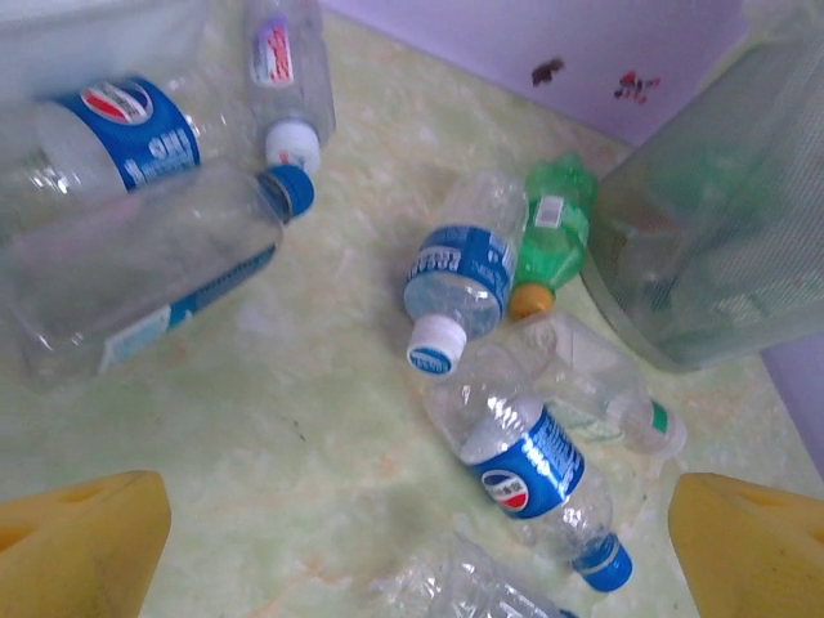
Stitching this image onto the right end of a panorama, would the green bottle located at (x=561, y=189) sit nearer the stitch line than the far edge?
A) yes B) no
B
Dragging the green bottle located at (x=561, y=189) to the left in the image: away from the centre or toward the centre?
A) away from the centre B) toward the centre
B
